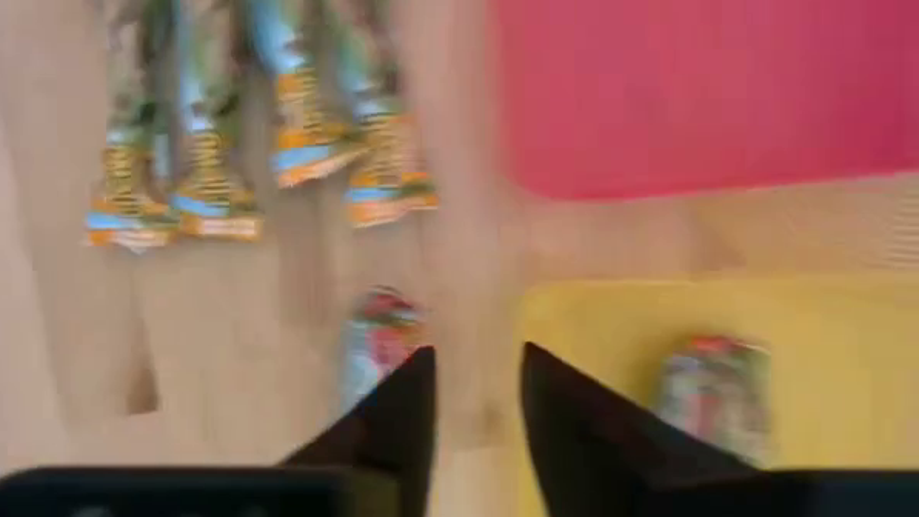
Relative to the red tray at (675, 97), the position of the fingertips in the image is lower.
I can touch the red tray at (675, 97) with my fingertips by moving 118 millimeters to the right, 54 millimeters up and 180 millimeters forward.
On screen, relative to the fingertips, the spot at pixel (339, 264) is higher.
